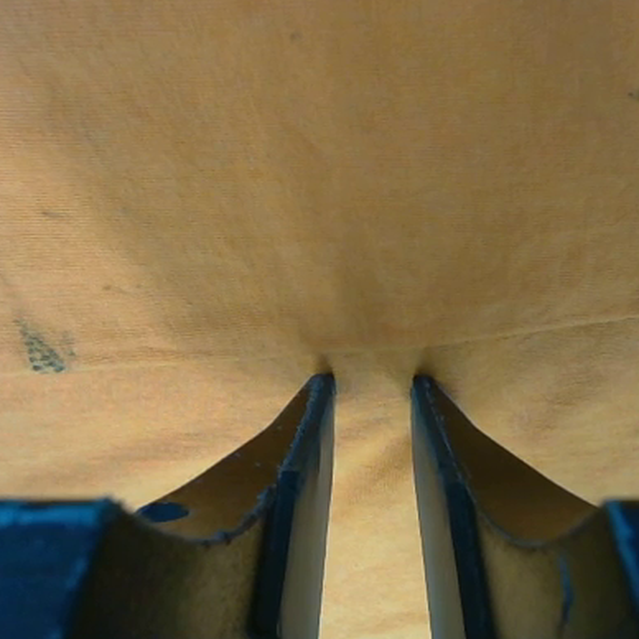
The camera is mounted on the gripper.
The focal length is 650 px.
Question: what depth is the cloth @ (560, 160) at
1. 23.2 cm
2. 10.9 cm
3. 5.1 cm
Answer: 2. 10.9 cm

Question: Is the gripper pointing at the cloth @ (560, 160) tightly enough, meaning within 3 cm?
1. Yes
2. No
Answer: 2. No

